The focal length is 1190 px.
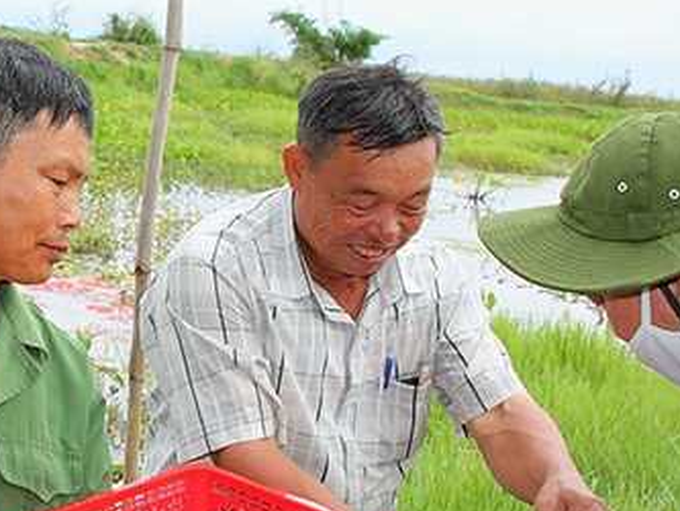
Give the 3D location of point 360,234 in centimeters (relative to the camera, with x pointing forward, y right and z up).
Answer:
(209, 3, 4)

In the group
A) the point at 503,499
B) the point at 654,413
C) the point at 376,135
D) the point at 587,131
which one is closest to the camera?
the point at 376,135

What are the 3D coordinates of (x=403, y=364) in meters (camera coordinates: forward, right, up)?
(2.24, 0.12, -0.20)

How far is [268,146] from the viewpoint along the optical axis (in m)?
14.4

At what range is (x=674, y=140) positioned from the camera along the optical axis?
184 centimetres

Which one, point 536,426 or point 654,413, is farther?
point 654,413

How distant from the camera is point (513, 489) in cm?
233

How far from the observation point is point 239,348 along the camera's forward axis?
208 centimetres

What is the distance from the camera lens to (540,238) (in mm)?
1953

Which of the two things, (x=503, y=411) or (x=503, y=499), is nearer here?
(x=503, y=411)

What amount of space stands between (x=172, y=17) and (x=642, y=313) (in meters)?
1.09

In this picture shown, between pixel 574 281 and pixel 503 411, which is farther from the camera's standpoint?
pixel 503 411

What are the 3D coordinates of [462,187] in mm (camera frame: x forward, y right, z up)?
(13596, 1350, 756)

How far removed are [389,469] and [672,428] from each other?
264 cm

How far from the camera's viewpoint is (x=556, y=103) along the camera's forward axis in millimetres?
27329

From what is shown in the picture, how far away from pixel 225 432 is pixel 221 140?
12125 mm

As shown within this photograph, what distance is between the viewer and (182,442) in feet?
6.87

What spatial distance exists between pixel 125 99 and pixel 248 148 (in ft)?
11.7

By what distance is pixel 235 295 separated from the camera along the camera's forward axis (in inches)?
82.6

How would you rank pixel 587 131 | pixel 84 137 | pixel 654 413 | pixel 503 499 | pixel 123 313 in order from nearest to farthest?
pixel 84 137 < pixel 503 499 < pixel 654 413 < pixel 123 313 < pixel 587 131

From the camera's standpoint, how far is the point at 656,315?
1.90 meters

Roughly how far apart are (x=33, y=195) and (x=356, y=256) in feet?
2.19

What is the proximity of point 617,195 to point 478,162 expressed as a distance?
535 inches
